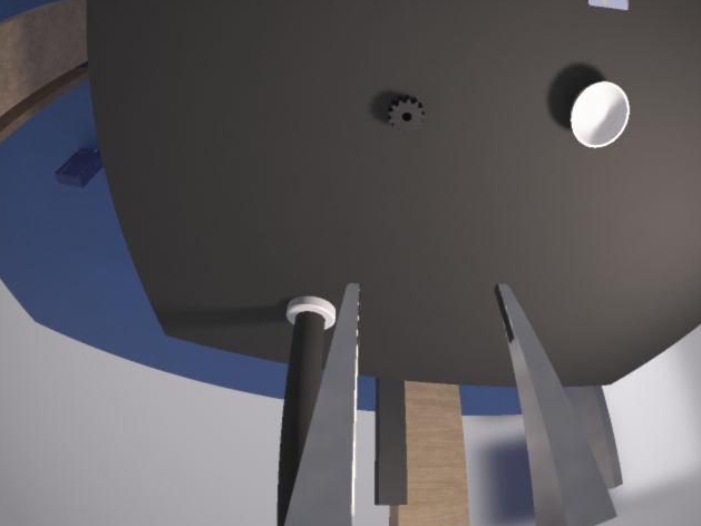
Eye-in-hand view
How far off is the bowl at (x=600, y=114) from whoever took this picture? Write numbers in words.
Twenty-six centimetres
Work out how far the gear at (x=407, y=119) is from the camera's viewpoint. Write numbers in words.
Thirty centimetres
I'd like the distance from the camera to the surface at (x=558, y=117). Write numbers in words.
Twenty-eight centimetres
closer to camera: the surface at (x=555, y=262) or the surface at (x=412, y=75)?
The surface at (x=412, y=75)
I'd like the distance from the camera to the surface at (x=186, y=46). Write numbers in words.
Twenty-five centimetres
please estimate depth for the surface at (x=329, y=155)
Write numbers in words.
Thirty-five centimetres
